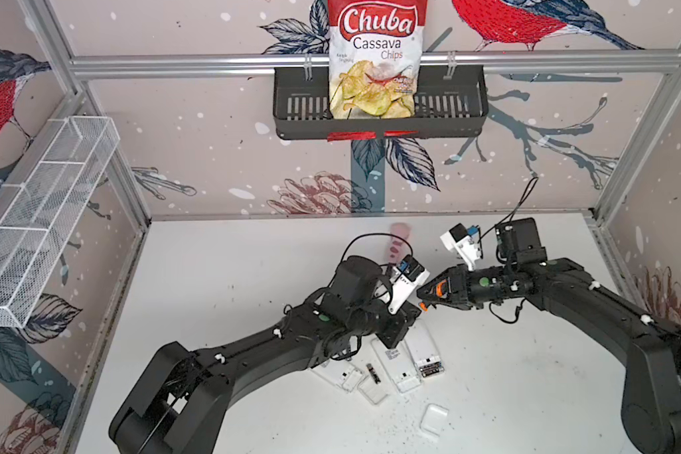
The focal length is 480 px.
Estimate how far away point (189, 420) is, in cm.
46.9
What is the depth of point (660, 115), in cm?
103.4
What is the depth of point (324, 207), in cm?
126.9
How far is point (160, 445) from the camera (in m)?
0.470
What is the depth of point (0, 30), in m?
0.793
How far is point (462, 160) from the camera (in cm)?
116.9
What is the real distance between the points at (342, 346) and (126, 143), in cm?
75.6
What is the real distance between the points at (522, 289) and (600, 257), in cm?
58.0
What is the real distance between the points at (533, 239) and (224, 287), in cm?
67.5
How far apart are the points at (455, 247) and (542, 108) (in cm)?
44.5
